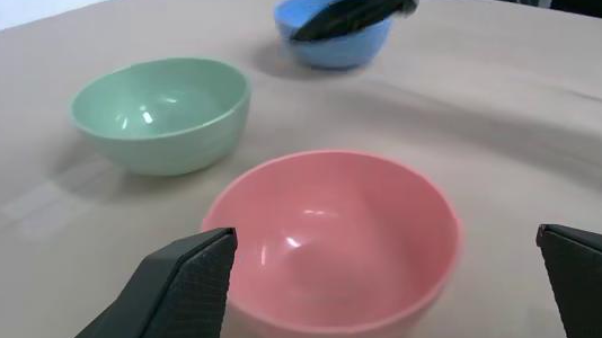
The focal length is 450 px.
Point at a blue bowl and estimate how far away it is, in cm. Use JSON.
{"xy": [345, 54], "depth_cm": 46.6}
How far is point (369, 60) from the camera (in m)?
0.494
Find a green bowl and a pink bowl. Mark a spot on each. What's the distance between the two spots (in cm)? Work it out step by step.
Green bowl: at (162, 116), depth ≈ 38.3 cm
Pink bowl: at (348, 251), depth ≈ 27.6 cm
Offset in the image plane ≈ 19.2 cm
Depth offset = 38.3 - 27.6 = 10.7 cm
Distance = √(offset in the image plane² + depth offset²) = √(19.2² + 10.7²) = 22.0 cm
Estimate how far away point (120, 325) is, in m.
0.062
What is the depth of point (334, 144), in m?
0.374
